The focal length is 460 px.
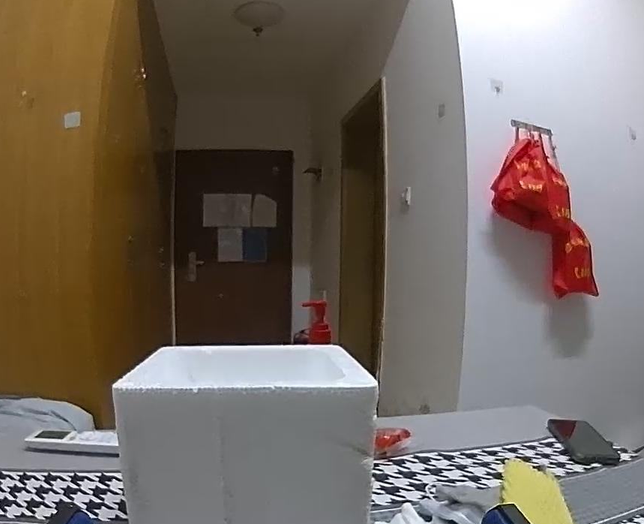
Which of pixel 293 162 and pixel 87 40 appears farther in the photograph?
pixel 293 162

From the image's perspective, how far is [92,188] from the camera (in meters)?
1.414

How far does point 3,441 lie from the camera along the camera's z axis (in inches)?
20.62

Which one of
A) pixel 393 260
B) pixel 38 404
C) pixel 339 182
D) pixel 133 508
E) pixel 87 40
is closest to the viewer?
pixel 133 508

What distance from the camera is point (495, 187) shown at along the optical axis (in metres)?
1.538

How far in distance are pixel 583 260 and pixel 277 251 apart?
2879mm

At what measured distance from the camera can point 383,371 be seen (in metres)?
2.323

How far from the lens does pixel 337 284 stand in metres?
3.226

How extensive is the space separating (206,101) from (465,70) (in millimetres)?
2957

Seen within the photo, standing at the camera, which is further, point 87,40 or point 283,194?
point 283,194

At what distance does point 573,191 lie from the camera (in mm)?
1692

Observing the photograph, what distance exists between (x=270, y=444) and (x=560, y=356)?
172.2 centimetres

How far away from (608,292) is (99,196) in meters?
2.048

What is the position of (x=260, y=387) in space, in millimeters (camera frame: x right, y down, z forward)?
(-39, 79, 281)

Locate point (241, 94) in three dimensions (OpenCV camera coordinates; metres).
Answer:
(-0.699, -1.579, 4.063)

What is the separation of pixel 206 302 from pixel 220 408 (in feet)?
12.489

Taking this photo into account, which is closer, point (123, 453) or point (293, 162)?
point (123, 453)

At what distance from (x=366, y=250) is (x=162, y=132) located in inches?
65.18

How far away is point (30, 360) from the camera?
1.348 meters

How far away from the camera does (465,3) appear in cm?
161.7

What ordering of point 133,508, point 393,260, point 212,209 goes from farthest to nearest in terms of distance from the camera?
point 212,209
point 393,260
point 133,508

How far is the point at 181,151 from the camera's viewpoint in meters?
3.943

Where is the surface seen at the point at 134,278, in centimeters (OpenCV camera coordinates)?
(-94.1, 5.7, 220.8)
